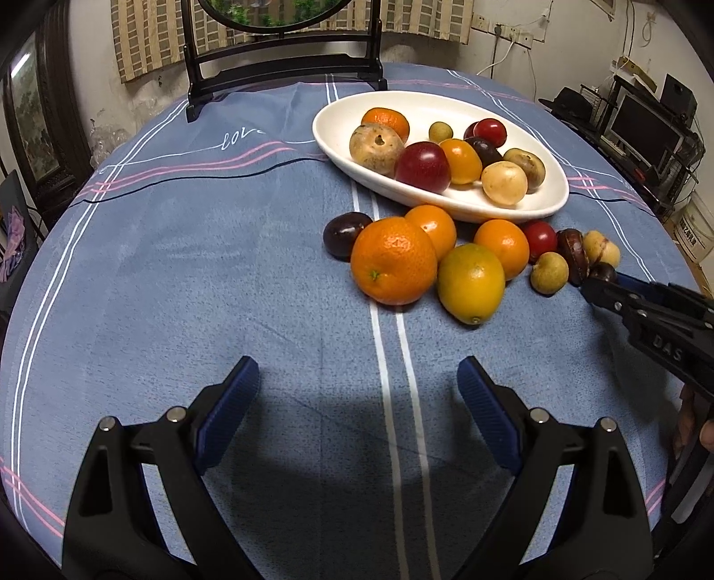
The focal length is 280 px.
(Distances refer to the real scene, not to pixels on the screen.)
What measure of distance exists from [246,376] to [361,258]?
0.074 metres

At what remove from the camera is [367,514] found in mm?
86

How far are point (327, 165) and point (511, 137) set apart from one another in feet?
0.765

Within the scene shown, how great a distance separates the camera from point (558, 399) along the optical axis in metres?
0.113

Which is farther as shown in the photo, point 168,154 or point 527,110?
point 527,110

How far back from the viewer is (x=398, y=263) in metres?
0.125

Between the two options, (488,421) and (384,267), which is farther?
(384,267)

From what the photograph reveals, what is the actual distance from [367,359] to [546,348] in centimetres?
10.8

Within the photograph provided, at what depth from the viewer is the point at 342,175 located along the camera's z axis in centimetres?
20.4

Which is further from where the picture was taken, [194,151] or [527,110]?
[527,110]

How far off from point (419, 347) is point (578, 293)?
136mm

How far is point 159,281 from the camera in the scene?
5.93 inches

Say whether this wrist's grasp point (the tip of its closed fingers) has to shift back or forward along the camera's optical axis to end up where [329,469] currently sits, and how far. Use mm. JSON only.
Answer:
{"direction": "back", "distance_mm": 32}

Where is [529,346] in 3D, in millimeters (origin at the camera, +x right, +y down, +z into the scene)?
(100, 37, 133)

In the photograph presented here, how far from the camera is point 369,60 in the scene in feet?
1.286

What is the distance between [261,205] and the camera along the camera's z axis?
0.194 metres

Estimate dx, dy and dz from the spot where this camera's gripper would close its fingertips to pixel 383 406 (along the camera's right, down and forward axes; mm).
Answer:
(13, 22, -13)

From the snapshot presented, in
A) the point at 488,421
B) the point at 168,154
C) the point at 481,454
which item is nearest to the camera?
the point at 488,421

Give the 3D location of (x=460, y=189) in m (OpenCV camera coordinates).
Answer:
(0.087, -0.077, 0.208)

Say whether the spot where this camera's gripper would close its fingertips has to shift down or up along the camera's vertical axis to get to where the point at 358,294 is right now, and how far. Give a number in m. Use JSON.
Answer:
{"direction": "up", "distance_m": 0.028}

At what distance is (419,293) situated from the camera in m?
0.132

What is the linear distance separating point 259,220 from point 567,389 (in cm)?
23.1

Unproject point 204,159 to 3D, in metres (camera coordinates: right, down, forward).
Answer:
(-0.165, -0.134, 0.241)

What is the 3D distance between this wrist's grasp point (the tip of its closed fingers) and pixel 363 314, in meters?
0.024

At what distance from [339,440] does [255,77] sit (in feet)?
1.805

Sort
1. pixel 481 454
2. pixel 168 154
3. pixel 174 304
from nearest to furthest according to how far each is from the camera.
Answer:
pixel 481 454 < pixel 174 304 < pixel 168 154

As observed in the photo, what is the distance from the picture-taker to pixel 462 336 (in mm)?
139
